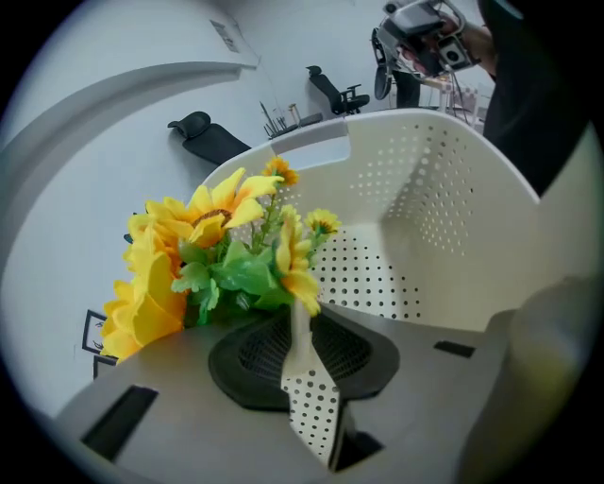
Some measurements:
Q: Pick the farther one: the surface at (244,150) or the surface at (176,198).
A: the surface at (244,150)
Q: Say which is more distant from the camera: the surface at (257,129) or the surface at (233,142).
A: the surface at (257,129)
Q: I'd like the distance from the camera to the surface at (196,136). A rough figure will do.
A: around 56 cm
